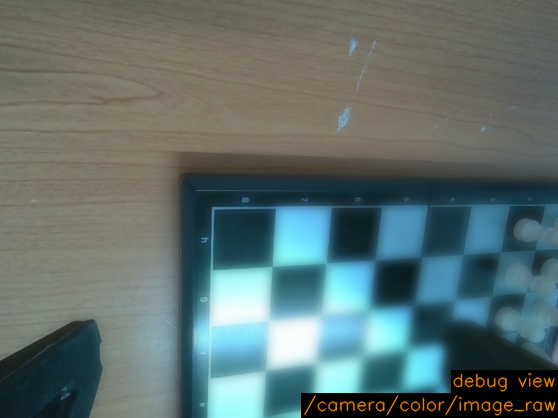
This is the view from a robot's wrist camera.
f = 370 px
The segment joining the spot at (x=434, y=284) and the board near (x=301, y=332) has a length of ninety-two millimetres.
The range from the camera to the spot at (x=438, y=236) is two hundred twenty-nine millimetres.
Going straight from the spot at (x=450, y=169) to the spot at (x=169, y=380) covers two hundred sixteen millimetres.
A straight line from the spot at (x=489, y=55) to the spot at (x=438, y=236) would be one hundred sixteen millimetres long.
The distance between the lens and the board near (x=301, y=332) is two hundred thirteen millimetres.
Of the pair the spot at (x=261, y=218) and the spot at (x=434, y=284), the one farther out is the spot at (x=434, y=284).
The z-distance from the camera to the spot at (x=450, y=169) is two hundred forty-one millimetres.
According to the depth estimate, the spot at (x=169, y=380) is two hundred twelve millimetres from the camera.
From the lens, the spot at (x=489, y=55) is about two hundred thirty-one millimetres away.
